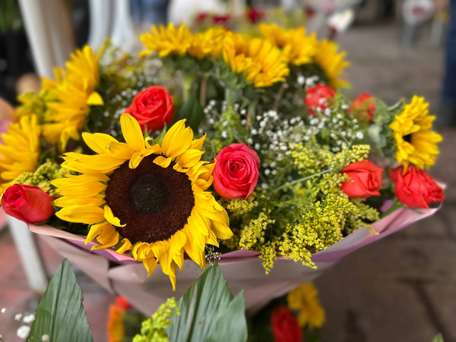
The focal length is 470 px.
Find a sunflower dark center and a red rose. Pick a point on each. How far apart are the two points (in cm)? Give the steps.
Sunflower dark center: at (149, 201), depth ≈ 43.4 cm
Red rose: at (236, 171), depth ≈ 40.9 cm
Difference across the image ≈ 8.4 cm
Depth difference = 43.4 - 40.9 = 2.5 cm
Total distance = √(difference across the image² + depth difference²) = √(8.4² + 2.5²) = 8.8 cm
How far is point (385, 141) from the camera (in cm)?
50.5
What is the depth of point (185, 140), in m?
0.415
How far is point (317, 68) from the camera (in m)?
0.630
